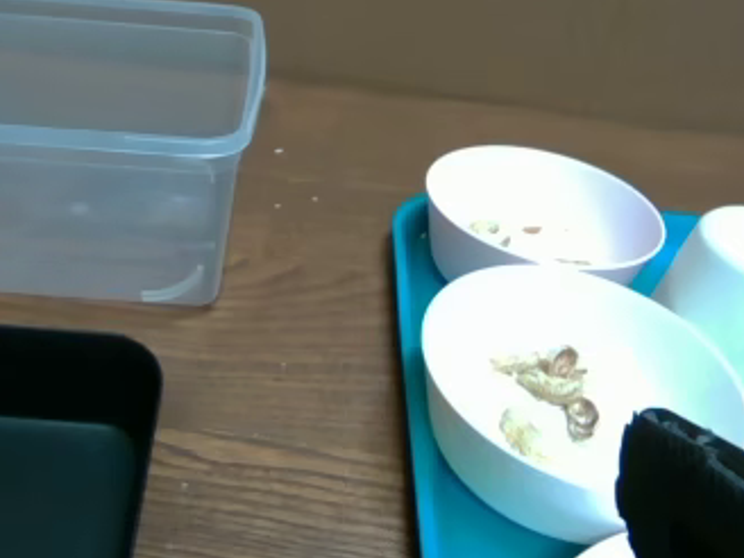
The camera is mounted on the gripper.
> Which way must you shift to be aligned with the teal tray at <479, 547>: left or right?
right
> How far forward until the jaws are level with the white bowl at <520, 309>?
7.5 inches
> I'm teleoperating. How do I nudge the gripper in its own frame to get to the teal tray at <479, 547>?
2.9 inches to the right, 6.4 inches down and 4.2 inches forward
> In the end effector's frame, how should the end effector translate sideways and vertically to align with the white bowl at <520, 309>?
4.3 inches to the right and 4.7 inches down
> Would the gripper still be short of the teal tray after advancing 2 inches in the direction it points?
yes
